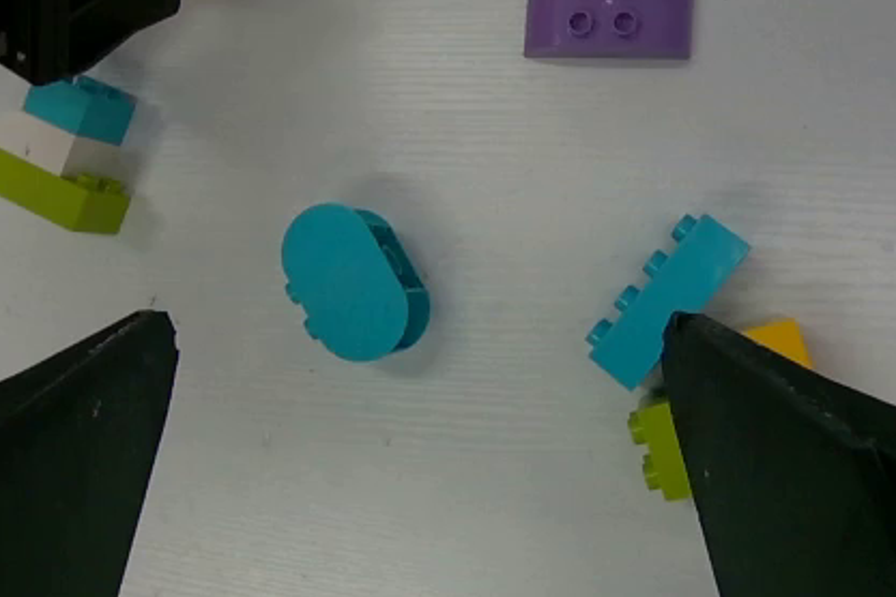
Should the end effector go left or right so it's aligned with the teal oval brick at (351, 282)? left
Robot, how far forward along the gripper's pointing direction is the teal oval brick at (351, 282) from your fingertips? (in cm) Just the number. 10.5
